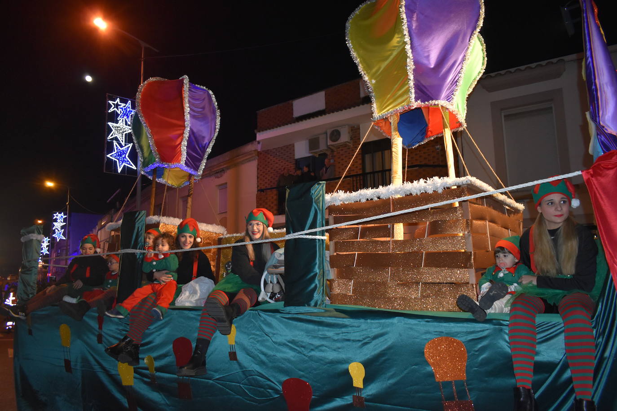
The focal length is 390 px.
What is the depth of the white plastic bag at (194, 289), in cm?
386.9
